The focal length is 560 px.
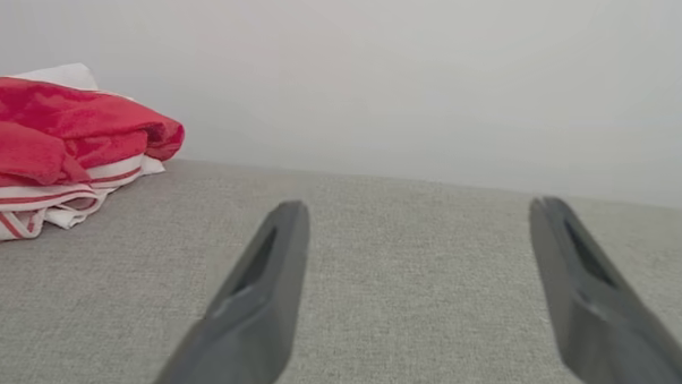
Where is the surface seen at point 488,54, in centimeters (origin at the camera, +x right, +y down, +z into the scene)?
(15.7, -14.5, 57.1)

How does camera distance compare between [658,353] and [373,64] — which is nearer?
[658,353]

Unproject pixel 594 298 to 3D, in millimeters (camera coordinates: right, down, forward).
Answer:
(34, 15, 74)

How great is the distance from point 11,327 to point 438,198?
0.272 meters

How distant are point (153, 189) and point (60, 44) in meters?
0.262

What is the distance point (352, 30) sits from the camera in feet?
1.848

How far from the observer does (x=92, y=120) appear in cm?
39.9

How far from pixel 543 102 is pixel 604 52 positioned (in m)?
0.085

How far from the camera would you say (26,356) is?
284 millimetres

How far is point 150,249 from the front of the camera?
0.356 meters

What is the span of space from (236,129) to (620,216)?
399mm

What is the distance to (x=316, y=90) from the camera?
59.8cm

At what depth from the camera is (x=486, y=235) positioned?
15.10 inches

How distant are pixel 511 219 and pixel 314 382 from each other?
0.203m

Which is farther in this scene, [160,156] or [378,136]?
[378,136]

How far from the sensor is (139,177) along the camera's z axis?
0.437m

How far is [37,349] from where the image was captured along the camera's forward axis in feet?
0.943

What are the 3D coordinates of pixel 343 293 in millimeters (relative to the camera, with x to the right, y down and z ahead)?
(3, 57, 324)

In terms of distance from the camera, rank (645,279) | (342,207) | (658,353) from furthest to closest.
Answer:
(342,207) → (645,279) → (658,353)

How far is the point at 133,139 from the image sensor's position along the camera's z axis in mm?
419

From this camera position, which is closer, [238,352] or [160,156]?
[238,352]

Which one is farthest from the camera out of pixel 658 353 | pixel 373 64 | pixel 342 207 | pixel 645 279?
pixel 373 64

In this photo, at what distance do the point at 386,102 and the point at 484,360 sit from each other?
0.367 meters
